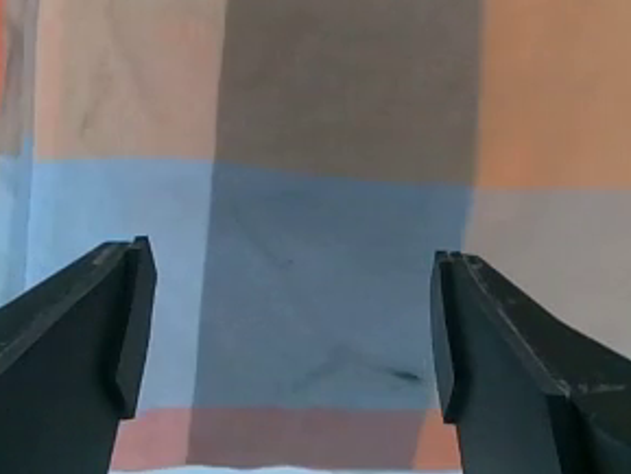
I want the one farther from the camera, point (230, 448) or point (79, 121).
Point (230, 448).
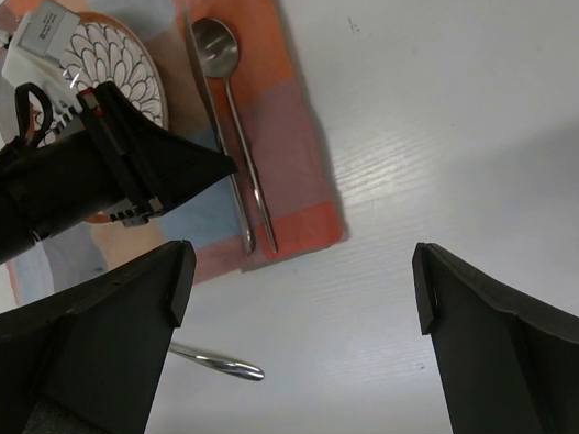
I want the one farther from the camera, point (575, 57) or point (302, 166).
Point (302, 166).
